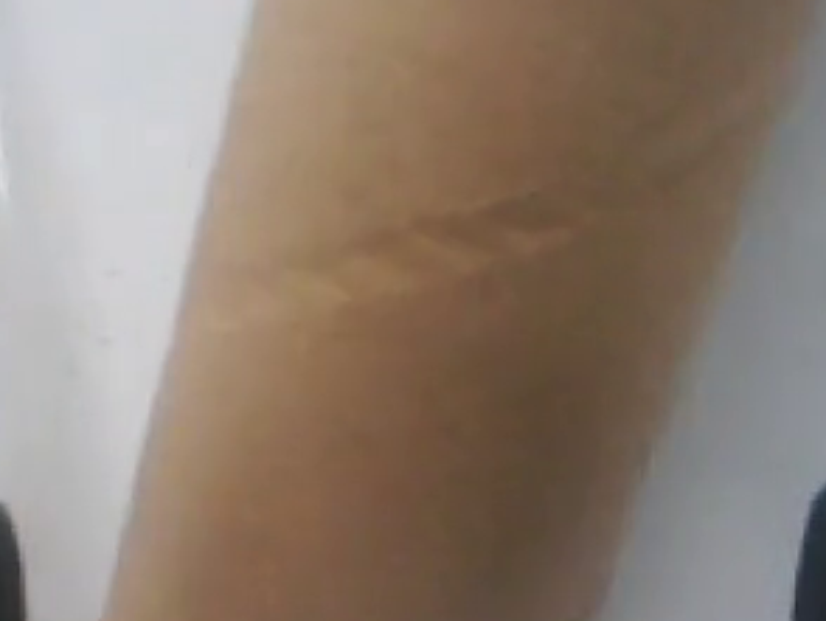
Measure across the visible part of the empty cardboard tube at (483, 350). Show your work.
Physical size ≈ 4.5 cm
Edges: (190, 280), (671, 396)
Apparent size = √((671 - 190)² + (396 - 280)²) = 495 px
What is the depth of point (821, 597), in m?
0.115
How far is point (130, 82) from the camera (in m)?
0.179
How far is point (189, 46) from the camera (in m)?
0.174
